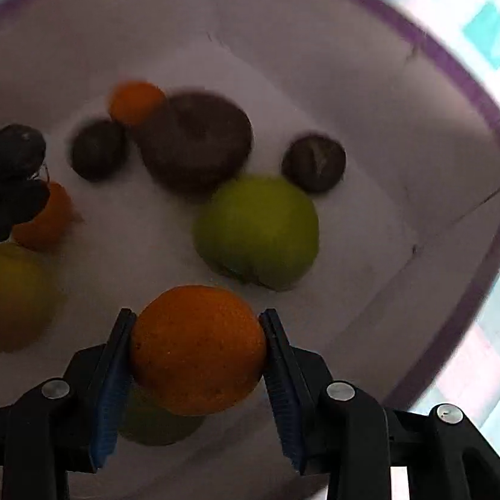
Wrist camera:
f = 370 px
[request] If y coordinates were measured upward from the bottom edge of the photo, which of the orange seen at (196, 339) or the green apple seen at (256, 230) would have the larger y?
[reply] The green apple.
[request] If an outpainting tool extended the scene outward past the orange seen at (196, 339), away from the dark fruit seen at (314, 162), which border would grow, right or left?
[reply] Left.
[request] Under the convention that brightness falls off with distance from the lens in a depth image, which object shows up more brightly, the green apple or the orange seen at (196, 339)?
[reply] The orange.
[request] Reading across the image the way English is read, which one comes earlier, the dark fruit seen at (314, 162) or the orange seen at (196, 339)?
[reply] The orange.
